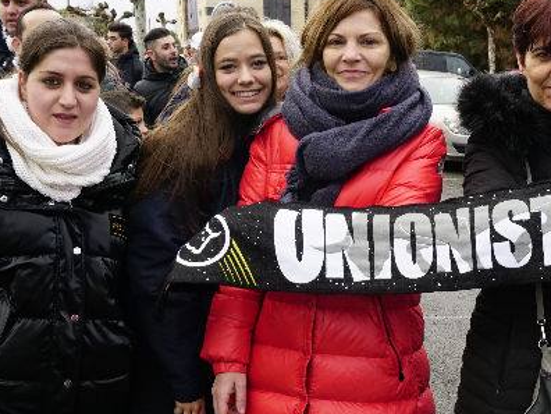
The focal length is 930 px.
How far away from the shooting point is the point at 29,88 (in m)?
2.51

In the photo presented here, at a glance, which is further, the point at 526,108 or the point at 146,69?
the point at 146,69

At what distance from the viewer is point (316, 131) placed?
242 centimetres

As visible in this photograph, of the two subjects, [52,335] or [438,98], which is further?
[438,98]

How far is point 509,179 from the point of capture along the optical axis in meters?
2.35

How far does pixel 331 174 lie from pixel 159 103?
4.02 metres

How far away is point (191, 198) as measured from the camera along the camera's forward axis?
2588 millimetres

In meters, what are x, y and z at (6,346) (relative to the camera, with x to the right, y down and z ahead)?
(-0.68, 0.35, 2.42)

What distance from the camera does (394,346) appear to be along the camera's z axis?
94.0 inches

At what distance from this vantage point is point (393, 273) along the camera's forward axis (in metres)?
2.30

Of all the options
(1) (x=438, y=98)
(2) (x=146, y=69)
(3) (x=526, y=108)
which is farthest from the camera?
(1) (x=438, y=98)

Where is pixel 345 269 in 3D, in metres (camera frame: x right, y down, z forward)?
(0.18, 0.16, 2.31)

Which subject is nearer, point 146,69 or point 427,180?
point 427,180

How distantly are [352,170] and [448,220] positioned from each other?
0.92 feet

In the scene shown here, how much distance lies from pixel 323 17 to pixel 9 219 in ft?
3.16

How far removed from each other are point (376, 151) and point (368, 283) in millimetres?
344

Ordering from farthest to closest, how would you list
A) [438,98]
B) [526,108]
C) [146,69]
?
1. [438,98]
2. [146,69]
3. [526,108]

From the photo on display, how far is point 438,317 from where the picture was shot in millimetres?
6860

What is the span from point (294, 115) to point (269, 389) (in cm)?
72

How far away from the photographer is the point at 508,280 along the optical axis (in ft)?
7.42

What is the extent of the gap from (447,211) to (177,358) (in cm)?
83

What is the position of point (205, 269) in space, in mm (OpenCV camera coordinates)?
(-174, 159, 2368)

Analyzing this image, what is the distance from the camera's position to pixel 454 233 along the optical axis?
7.53ft
